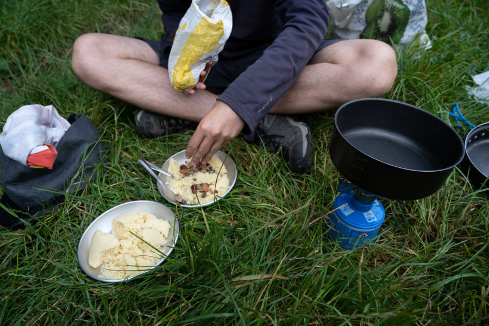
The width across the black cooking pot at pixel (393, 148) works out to 7.9 inches.
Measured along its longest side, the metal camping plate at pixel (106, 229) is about 7.2 inches.
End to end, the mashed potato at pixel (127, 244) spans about 5.6 inches.
